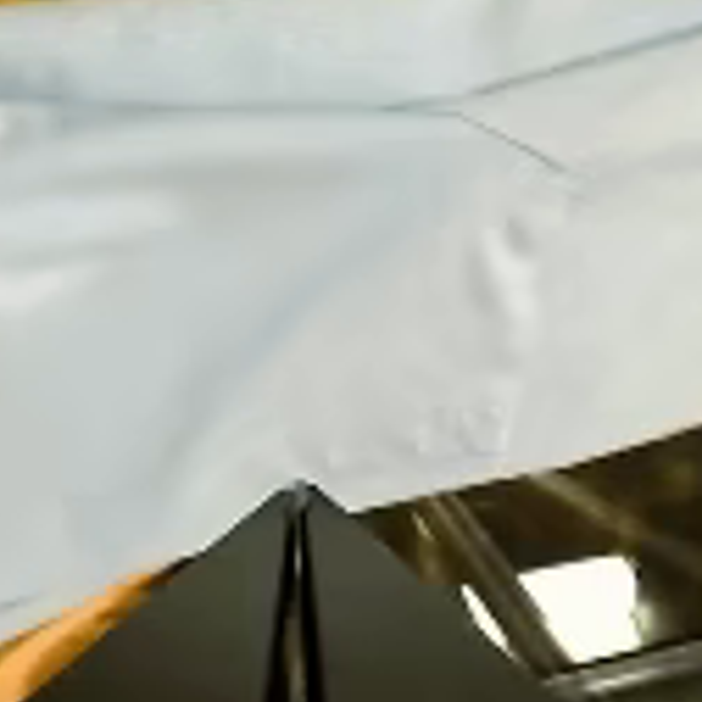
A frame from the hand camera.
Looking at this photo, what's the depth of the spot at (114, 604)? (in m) roughly 0.38 m
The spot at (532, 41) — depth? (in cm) roughly 35 cm
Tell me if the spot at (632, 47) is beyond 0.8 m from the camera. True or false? false
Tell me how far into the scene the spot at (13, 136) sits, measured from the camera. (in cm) roughly 31 cm
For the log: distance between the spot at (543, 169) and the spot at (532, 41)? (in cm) roughly 4 cm
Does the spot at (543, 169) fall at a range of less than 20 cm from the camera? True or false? false
